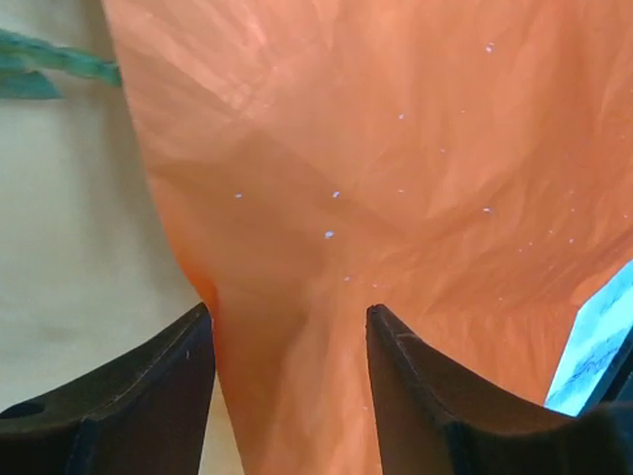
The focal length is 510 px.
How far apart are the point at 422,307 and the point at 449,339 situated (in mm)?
29

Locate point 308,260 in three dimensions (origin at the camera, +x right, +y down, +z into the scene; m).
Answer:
(-0.002, 0.007, 0.153)

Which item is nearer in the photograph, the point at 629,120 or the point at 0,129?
the point at 0,129

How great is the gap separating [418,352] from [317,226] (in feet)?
0.185

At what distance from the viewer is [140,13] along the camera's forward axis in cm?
10.9

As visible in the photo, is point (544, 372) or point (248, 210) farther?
point (544, 372)

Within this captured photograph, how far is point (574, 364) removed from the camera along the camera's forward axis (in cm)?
30.3

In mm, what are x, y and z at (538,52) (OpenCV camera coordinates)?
(72, -60, 166)

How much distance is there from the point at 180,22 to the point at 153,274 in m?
0.081

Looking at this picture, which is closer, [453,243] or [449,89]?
[449,89]

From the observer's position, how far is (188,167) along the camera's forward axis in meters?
0.122

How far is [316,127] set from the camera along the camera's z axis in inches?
5.29

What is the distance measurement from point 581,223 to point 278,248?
0.143 m

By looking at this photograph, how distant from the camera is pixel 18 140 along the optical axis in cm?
13.4

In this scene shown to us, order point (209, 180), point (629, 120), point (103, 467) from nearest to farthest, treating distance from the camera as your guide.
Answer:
point (103, 467), point (209, 180), point (629, 120)

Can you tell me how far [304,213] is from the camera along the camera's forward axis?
14.3 centimetres

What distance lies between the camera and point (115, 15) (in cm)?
10.7

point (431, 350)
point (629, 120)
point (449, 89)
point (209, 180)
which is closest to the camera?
point (431, 350)

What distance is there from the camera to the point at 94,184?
0.146m

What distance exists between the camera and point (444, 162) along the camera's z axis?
0.527 ft

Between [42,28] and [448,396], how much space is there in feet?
0.418

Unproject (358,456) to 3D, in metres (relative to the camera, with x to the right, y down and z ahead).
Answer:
(0.015, 0.079, 0.183)

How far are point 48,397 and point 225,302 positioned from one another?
2.47 inches
